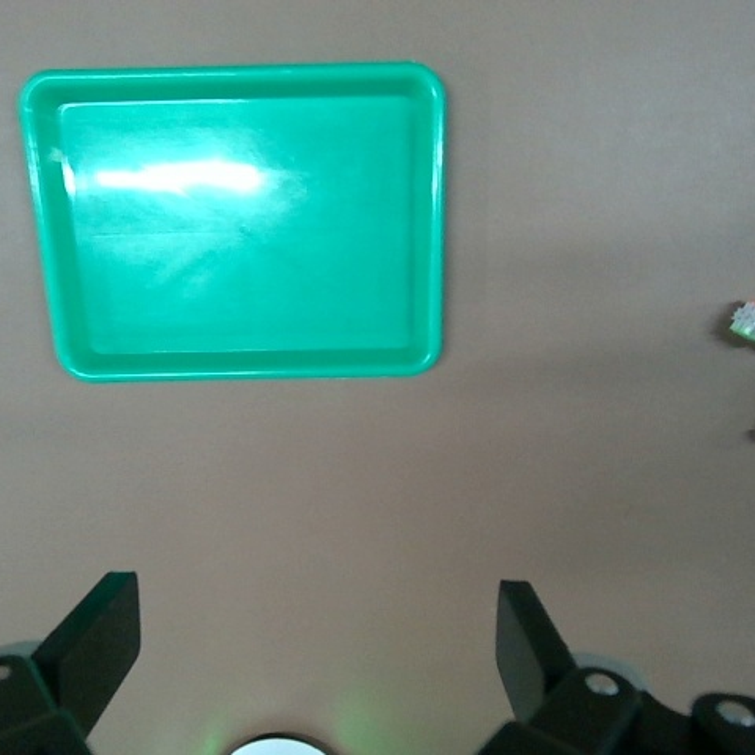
gripper-frame offset to the tray at pixel (243,219) (millimeters; count right and up and forward as positive): [-89, 172, 377]
